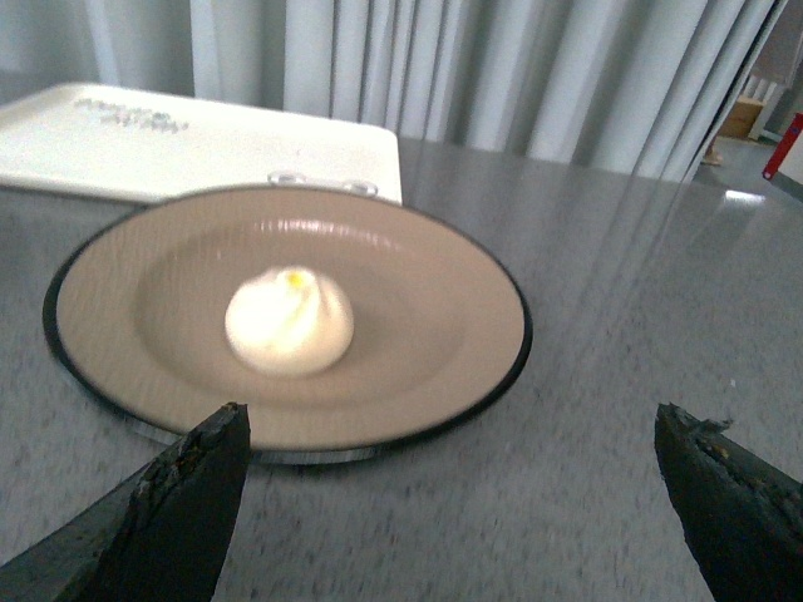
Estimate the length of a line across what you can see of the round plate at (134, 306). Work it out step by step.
True size ≈ 20.7 cm
Opposite edges: (44, 315), (529, 334)
Size in the image = sqrt((529 - 44)^2 + (334 - 315)^2) = 485 px
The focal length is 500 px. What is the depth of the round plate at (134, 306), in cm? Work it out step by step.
Depth = focal length * true size / size in the image = 500 * 20.7 / 485 = 21.3 cm
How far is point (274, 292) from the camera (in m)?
0.216
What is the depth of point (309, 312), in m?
0.215
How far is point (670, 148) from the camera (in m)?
0.646
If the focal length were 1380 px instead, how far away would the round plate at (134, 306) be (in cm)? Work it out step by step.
Depth = focal length * true size / size in the image = 1380 * 20.7 / 485 = 58.9 cm
